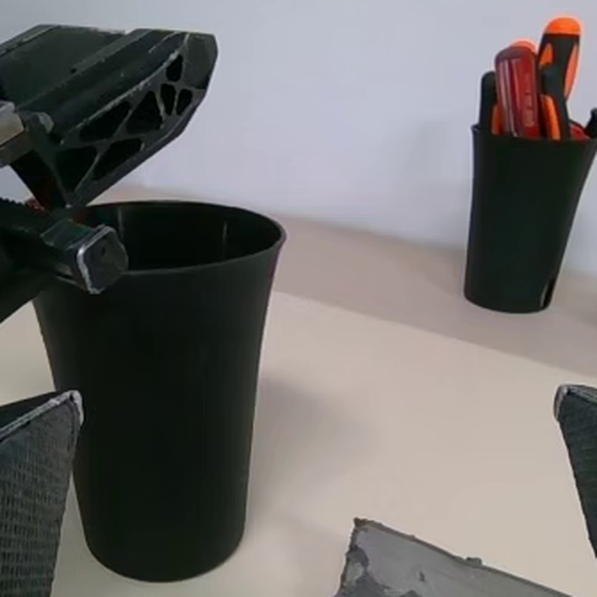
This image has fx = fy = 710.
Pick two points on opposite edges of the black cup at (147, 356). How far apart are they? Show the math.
Actual size ≈ 13.1 cm
Opposite edges: (118, 572), (168, 202)
Apparent size = sqrt((168 - 118)^2 + (572 - 202)^2) = 373 px
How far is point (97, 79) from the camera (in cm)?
15.3
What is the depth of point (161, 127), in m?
0.174
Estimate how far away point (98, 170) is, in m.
0.162
